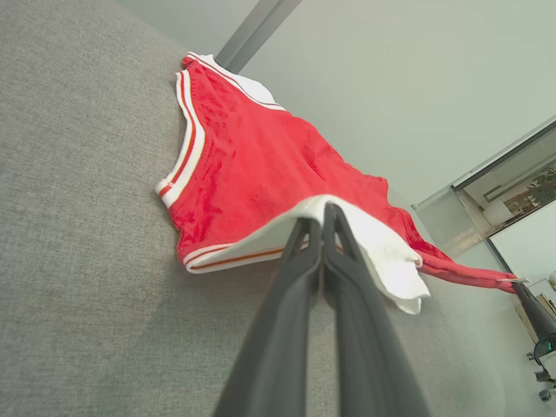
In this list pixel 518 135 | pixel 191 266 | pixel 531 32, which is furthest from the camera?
pixel 518 135

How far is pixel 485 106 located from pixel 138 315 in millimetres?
1126

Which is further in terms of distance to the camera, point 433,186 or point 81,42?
point 433,186

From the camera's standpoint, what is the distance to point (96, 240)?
0.187m

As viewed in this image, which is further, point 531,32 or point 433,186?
point 433,186

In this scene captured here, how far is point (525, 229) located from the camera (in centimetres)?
313.2

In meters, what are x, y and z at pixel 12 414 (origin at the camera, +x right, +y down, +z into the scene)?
(-0.106, 0.083, 0.134)

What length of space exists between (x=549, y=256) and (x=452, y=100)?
3.072 meters

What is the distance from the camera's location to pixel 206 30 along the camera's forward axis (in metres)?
0.666

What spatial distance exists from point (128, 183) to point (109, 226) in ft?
0.117

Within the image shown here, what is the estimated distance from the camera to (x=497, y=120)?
99.5cm

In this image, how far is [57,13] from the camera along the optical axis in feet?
0.864

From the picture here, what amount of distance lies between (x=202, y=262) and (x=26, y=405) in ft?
0.343

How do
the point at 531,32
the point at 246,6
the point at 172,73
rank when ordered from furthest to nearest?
the point at 531,32, the point at 246,6, the point at 172,73

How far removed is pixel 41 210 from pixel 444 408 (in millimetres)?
435

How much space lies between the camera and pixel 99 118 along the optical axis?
23.1 centimetres

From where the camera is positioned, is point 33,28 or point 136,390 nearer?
point 136,390

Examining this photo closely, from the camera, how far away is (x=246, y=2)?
63.3 cm

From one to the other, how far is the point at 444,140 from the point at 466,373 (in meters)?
0.819

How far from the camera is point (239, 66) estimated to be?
74.3 centimetres

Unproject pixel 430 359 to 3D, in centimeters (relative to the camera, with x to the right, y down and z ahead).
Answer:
(19.2, 19.1, 38.5)

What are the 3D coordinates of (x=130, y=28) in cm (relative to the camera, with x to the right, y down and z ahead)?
(-15.1, -18.5, 32.9)

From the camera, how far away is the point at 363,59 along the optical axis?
0.769m
